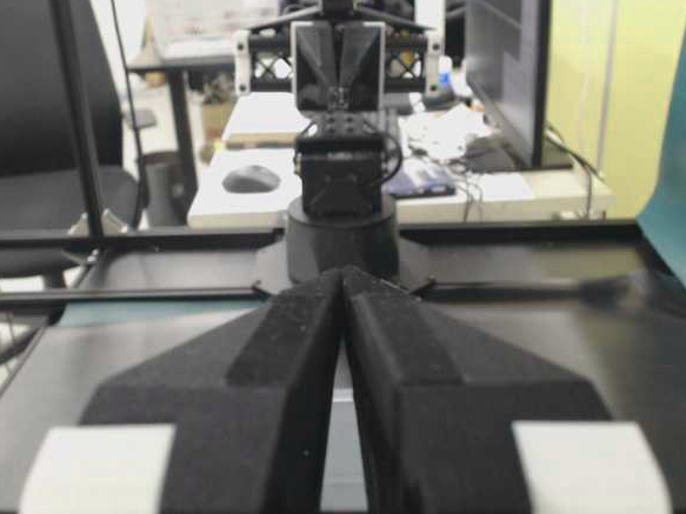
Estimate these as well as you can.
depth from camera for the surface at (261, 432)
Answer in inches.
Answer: 3.1 in
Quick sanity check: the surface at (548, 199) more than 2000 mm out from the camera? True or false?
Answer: false
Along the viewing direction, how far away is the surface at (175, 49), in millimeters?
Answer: 1930 mm
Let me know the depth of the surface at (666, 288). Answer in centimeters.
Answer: 80.3 cm
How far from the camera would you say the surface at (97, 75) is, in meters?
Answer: 1.646 m
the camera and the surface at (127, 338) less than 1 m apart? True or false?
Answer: true
